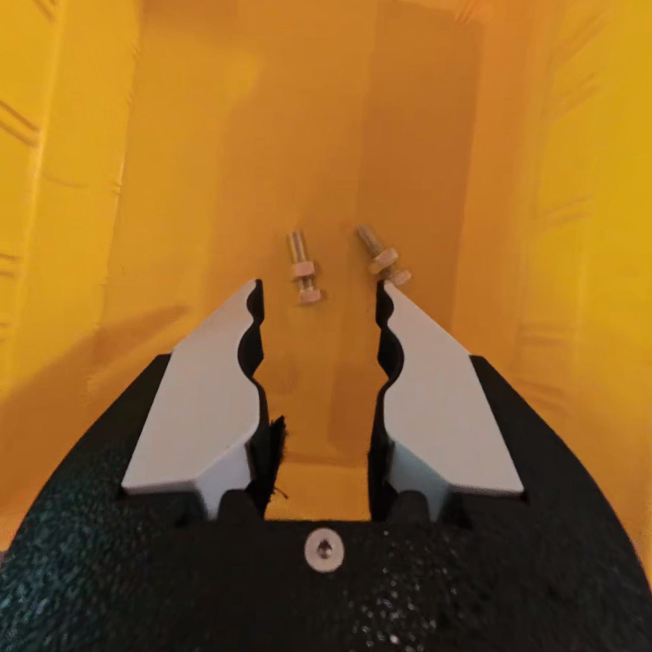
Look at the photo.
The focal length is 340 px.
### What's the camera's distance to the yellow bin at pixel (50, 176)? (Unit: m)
0.121 meters.

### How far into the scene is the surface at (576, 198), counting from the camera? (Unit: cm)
12.6 centimeters.

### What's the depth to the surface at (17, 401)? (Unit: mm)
123 millimeters.

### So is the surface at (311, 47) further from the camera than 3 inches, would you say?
Yes.

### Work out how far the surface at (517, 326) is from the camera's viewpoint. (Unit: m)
0.147 meters.

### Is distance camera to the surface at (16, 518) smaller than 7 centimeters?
No.

